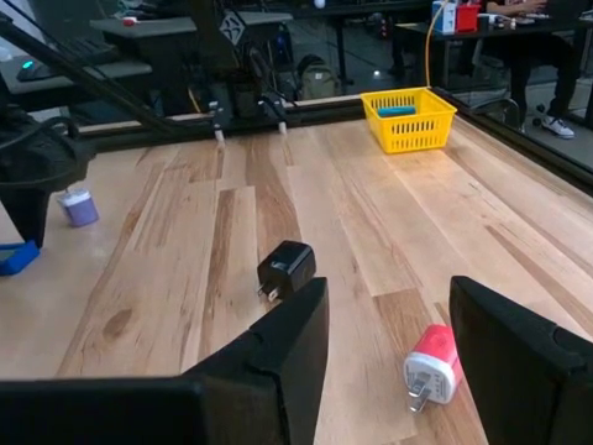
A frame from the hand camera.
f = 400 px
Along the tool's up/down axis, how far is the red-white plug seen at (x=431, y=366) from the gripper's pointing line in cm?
9.5 centimeters down

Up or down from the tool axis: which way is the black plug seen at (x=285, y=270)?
down

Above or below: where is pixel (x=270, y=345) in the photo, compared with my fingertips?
below

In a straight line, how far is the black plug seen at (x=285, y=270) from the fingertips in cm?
~21.0 centimeters

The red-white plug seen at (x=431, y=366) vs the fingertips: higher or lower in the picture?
lower

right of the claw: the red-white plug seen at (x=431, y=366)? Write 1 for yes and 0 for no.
1

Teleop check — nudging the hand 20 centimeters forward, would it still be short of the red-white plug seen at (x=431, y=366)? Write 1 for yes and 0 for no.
0

